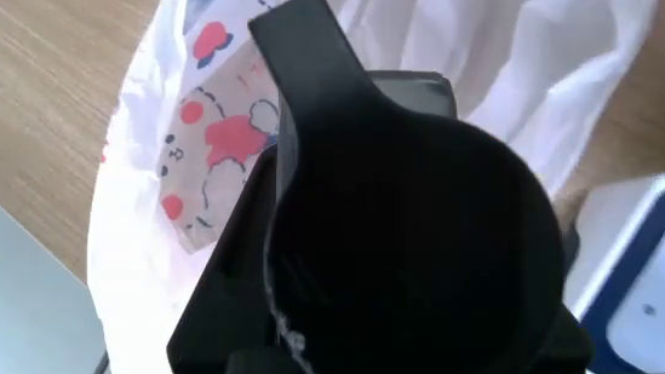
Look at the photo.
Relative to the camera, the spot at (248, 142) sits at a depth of 27.5 cm.
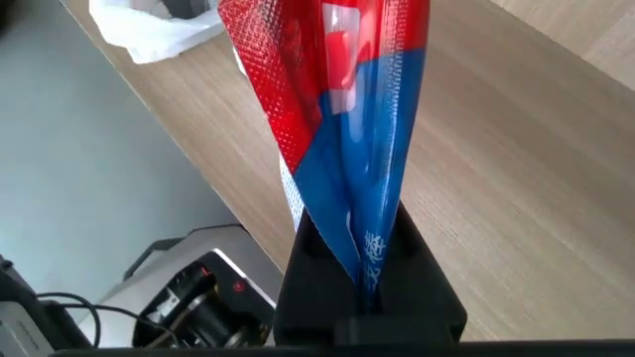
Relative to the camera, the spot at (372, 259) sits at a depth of 8.0 cm.
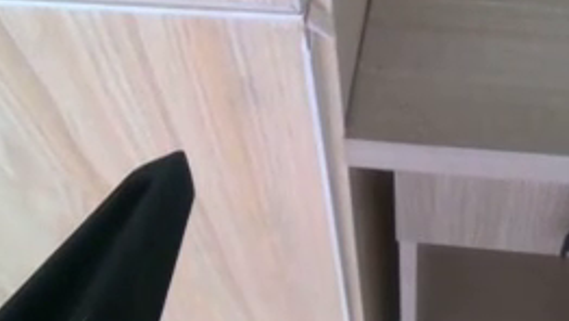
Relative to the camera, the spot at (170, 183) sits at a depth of 12.6 cm.
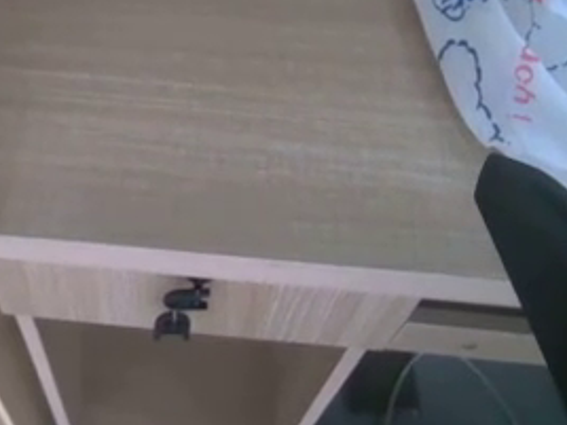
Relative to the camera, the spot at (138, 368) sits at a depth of 92.4 cm.
